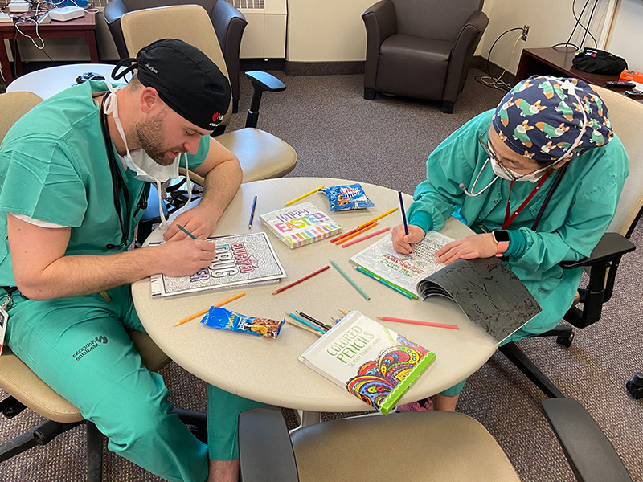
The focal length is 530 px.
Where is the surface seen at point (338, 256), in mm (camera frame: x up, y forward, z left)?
(-39, 1334, -44)

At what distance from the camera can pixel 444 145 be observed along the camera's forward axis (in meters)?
1.54

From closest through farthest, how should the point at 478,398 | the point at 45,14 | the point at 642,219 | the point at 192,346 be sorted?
the point at 192,346 → the point at 478,398 → the point at 642,219 → the point at 45,14

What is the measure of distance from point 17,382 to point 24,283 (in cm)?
23

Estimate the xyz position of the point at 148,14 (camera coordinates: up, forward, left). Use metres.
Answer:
(0.97, 2.29, 0.74)

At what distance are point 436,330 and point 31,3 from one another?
3869mm

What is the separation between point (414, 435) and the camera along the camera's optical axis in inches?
45.3

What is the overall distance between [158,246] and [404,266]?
1.93 feet

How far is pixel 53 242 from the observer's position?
1156mm

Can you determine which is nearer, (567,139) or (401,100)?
(567,139)

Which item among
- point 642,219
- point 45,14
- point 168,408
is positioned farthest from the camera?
point 45,14

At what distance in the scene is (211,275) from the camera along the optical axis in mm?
1219

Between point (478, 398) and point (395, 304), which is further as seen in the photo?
point (478, 398)

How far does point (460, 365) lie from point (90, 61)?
4.01m

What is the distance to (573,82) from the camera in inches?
49.1

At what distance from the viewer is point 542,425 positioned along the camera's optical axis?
180 centimetres

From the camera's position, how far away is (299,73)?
4582 mm

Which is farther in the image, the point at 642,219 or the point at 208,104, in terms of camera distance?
the point at 642,219

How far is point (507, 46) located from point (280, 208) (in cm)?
400

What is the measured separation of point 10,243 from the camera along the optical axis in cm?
114

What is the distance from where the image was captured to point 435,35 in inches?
165

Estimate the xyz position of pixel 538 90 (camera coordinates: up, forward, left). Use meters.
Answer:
(0.35, 1.21, -0.50)

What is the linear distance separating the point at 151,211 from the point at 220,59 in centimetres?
88
